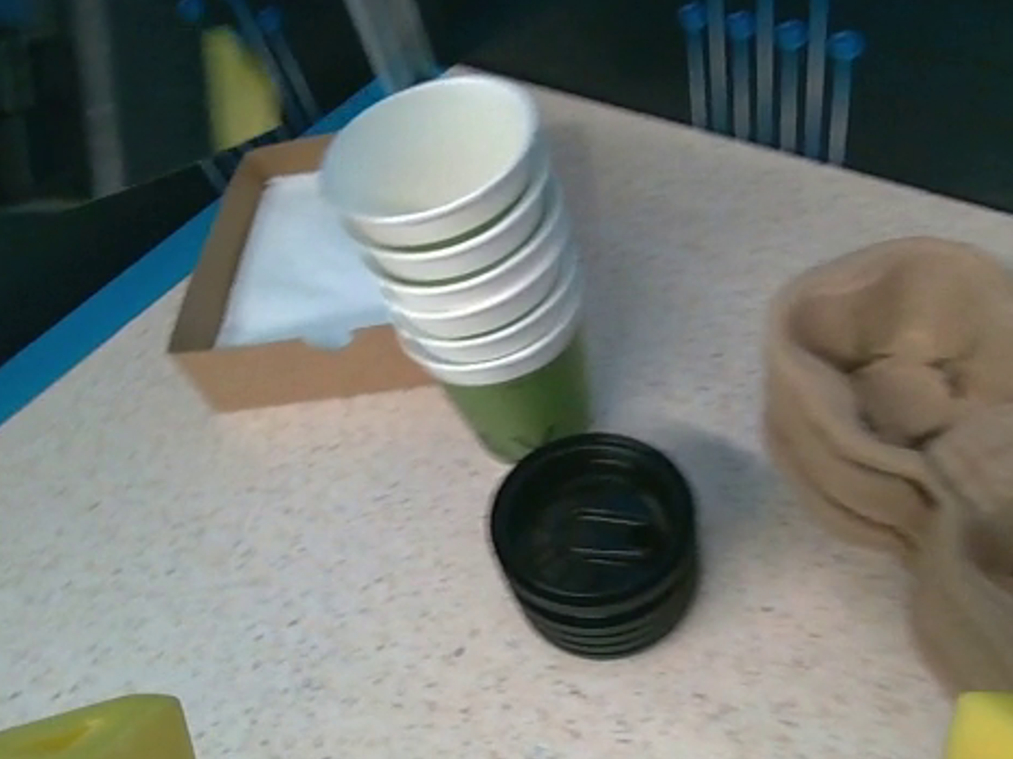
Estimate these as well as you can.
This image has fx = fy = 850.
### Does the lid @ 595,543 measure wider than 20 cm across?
no

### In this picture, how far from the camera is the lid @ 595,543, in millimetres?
376

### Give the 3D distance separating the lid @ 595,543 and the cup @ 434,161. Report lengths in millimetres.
180

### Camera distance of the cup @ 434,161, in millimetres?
366

